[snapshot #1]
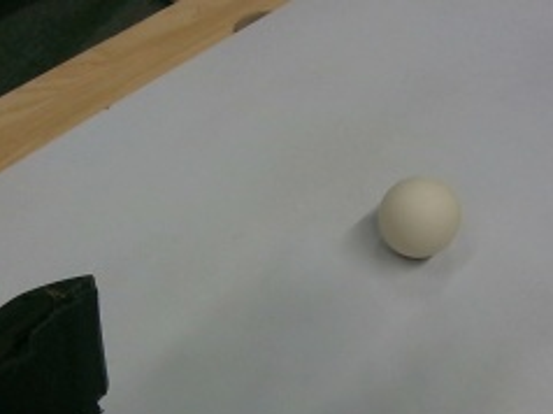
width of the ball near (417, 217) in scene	4.0 cm
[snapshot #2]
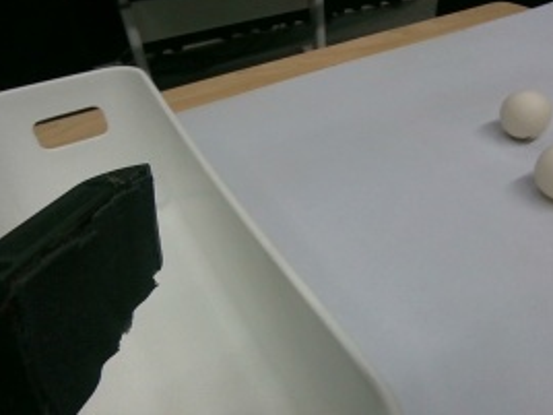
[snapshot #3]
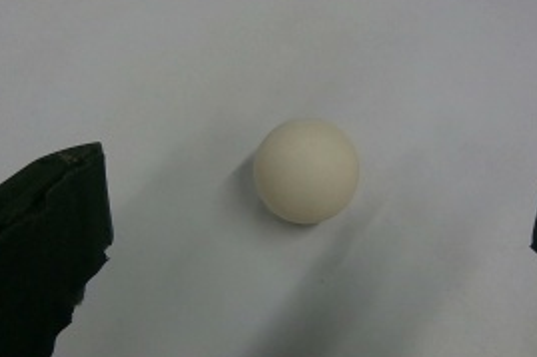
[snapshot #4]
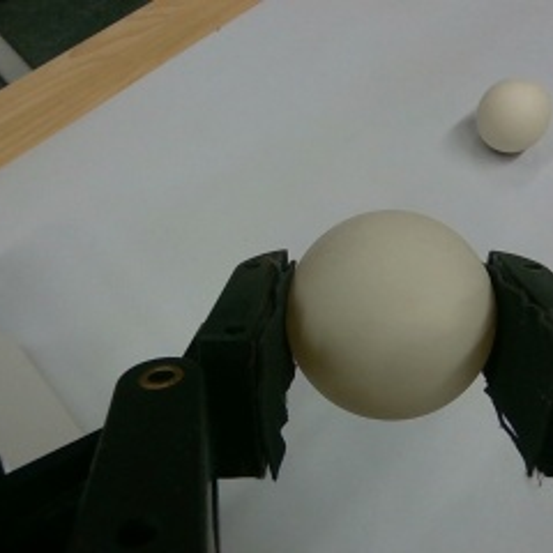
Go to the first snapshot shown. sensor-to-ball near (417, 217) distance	23.6 cm
